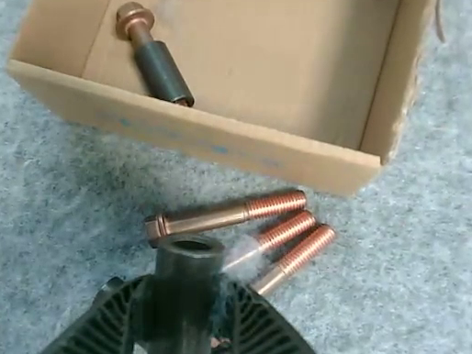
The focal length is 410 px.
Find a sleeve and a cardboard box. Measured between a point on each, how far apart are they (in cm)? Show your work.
Sleeve: pixel (188, 257), depth: about 11.1 cm
Cardboard box: pixel (206, 138), depth: about 16.7 cm
Gap in the image plane: about 4.1 cm
Depth gap = 16.7 - 11.1 = 5.6 cm
Total distance = sqrt(gap in the image plane^2 + depth gap^2) = sqrt(4.1^2 + 5.6^2) = 6.9 cm
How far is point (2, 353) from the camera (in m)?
0.200
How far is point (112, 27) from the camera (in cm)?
21.8
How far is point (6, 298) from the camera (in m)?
0.204
